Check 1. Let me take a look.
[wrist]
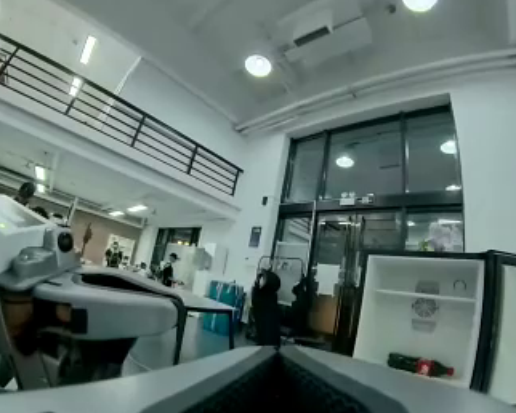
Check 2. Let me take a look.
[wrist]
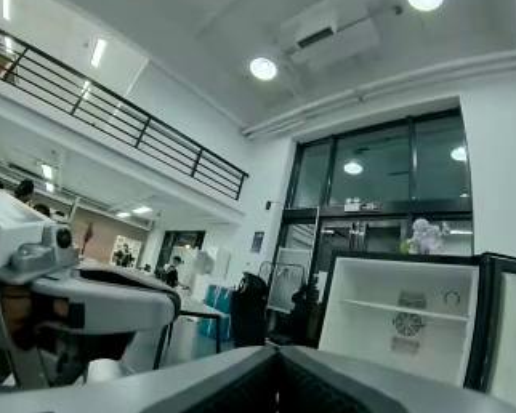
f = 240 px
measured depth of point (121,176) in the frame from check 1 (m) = 4.29
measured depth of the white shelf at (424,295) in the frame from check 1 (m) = 0.76
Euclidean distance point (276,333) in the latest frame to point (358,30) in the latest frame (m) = 5.54
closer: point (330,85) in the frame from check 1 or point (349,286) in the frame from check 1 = point (349,286) in the frame from check 1
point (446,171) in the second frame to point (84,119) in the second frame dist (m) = 6.20
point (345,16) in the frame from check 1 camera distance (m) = 3.43
